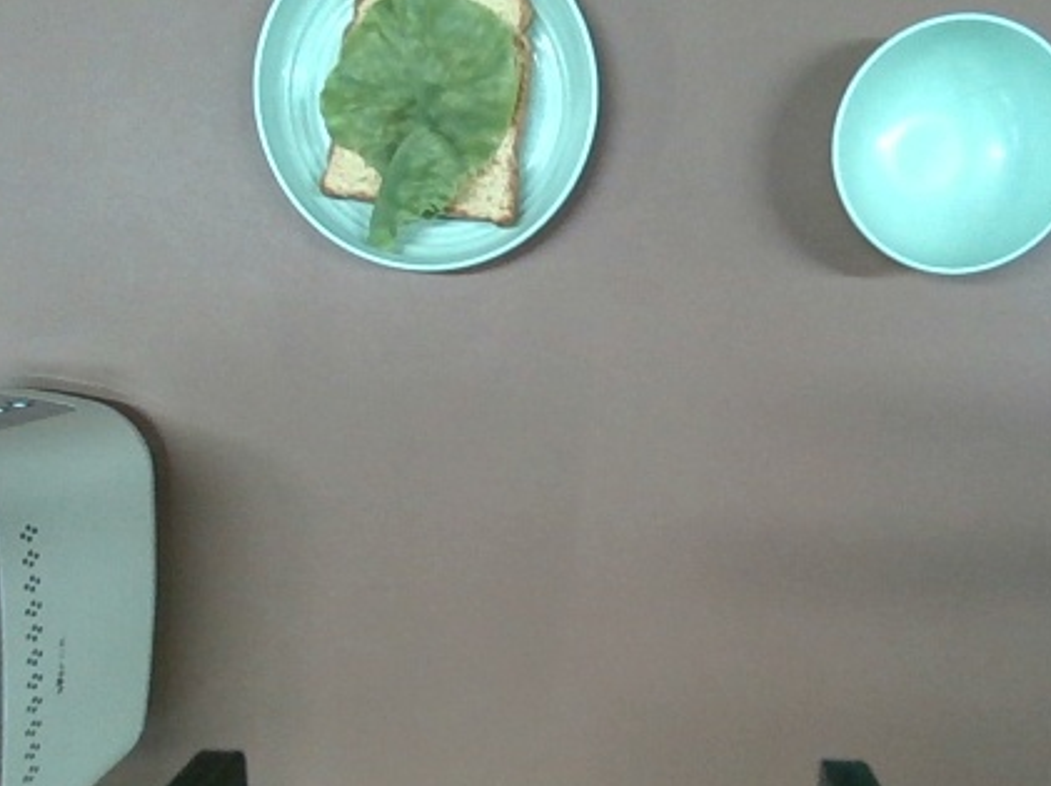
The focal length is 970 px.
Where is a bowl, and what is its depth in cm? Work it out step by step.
Location: (962, 135)
Endpoints: (959, 13), (959, 273)
Apparent size = 273 − 13 = 260 px
Physical size ≈ 13.6 cm
Depth = focal length × physical size ÷ apparent size = 970 × 13.6 ÷ 260 = 50.7 cm
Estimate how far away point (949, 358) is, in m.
0.59
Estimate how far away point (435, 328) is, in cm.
60.0
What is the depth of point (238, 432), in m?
0.62
